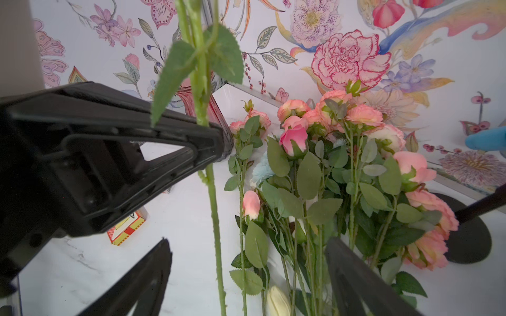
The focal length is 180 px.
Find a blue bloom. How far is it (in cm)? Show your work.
Location: (419, 70)
Endpoints: (412, 58), (421, 77)
Size in pixels = √((421 − 412)² + (77 − 58)²) = 21 px
Actual size ≈ 3.8 cm
Distance = focal length × actual size ÷ size in pixels = 180 × 3.8 ÷ 21 = 32.6 cm
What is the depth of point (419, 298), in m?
0.269
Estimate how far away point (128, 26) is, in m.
0.456
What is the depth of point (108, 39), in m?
0.442
